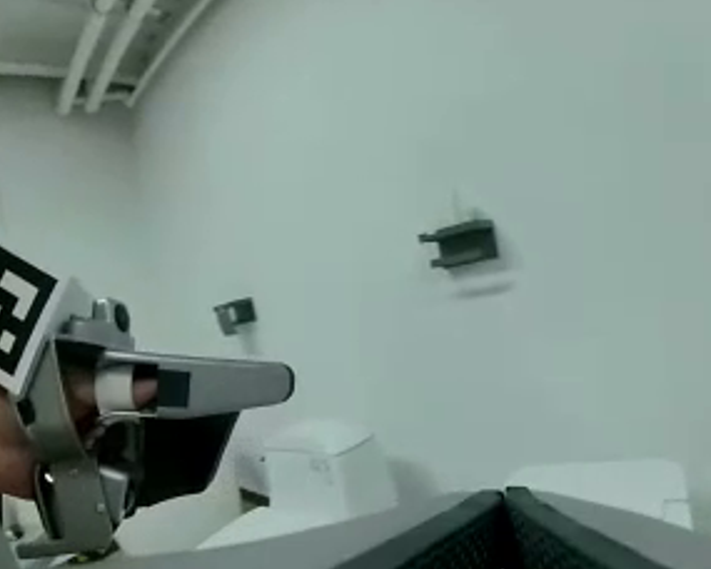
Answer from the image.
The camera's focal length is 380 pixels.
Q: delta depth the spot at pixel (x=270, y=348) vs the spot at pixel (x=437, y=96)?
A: about 2.3 feet
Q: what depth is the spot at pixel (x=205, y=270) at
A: about 6.4 feet
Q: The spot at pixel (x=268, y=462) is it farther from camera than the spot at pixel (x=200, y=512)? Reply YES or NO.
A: NO
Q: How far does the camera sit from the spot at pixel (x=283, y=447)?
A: about 3.8 feet
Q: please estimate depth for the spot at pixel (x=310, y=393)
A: about 5.0 feet
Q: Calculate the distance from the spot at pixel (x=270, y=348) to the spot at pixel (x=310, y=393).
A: about 0.9 feet
